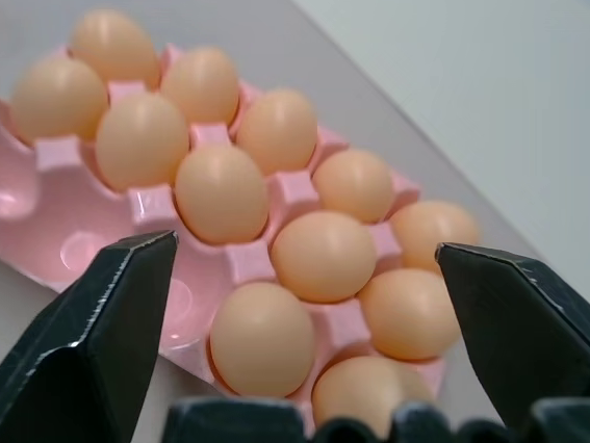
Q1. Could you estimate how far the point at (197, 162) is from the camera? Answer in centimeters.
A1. I'd estimate 16.6 centimeters.

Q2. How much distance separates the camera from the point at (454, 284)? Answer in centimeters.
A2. 9.6 centimeters or so.

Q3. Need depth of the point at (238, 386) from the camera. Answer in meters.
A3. Depth: 0.134 meters.

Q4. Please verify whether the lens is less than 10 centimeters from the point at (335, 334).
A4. No.

